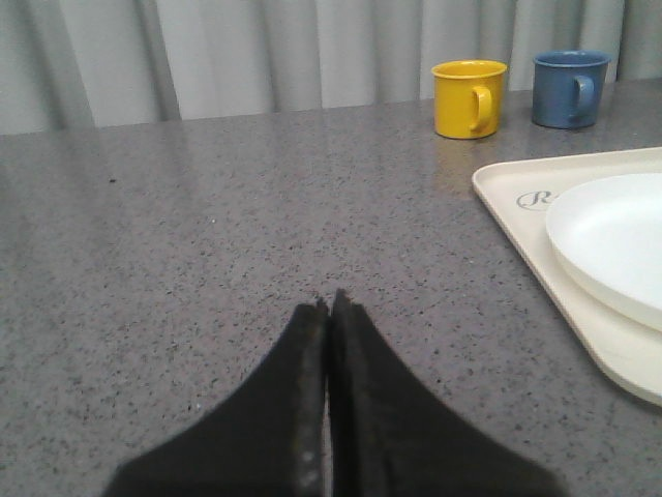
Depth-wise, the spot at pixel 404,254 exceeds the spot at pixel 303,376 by 26.3 cm.
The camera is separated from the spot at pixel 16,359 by 28.6 cm.
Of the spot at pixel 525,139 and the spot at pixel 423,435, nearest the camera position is the spot at pixel 423,435.
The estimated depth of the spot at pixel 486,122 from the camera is 51.7 cm.
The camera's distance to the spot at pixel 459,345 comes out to 26.5 cm.
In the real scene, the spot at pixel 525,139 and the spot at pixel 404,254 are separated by 26.0 cm, point to point.
